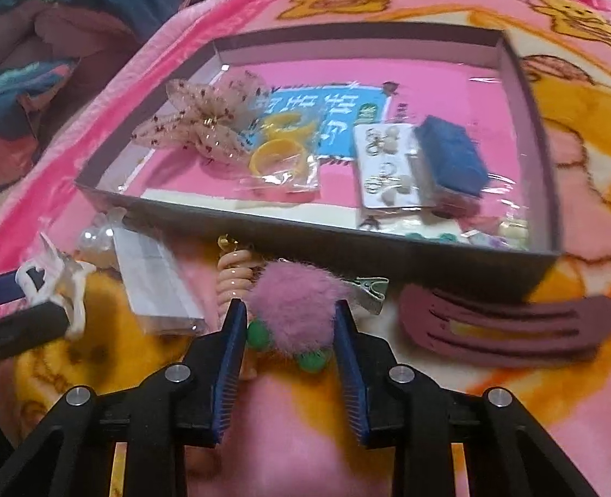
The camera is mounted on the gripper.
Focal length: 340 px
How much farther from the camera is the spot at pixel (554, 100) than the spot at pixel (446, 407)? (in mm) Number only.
132

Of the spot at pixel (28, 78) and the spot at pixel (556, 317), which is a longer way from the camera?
spot at pixel (28, 78)

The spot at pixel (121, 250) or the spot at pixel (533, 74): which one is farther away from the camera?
spot at pixel (533, 74)

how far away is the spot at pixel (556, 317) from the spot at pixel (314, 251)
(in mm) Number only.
118

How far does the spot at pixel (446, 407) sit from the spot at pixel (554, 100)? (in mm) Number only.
270

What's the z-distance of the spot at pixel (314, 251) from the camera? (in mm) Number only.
151

